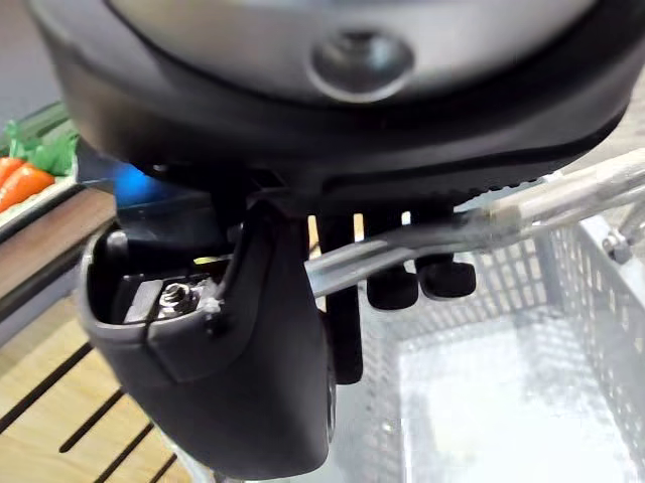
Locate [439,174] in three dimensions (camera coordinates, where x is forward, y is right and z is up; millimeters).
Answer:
(60, 22, 14)

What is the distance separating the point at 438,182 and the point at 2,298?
550 mm

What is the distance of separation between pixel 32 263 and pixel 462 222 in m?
0.524

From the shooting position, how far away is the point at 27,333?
41.9 centimetres

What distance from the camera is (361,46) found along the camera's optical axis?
0.040 metres

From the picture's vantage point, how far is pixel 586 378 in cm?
31.4

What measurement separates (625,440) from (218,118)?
0.407 metres

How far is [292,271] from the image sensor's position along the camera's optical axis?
6.9 centimetres

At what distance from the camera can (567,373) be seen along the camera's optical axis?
32.4cm

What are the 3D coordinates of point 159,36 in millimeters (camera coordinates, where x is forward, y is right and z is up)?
(38, -21, 26)

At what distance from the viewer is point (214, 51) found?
0.129 feet

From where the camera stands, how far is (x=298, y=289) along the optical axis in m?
0.071

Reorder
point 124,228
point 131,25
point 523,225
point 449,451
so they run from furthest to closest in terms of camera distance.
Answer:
1. point 449,451
2. point 523,225
3. point 124,228
4. point 131,25

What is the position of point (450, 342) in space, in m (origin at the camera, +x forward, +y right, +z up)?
(0.371, 0.147, -0.117)

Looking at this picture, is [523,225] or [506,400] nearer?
[523,225]

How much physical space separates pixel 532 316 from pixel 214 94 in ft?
1.440

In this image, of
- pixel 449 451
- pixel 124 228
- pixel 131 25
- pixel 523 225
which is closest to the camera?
pixel 131 25

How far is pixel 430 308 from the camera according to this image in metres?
0.385

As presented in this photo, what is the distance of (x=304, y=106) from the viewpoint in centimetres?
4.6

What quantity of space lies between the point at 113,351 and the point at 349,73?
2.20 inches

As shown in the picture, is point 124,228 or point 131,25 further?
point 124,228

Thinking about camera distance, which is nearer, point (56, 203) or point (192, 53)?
point (192, 53)
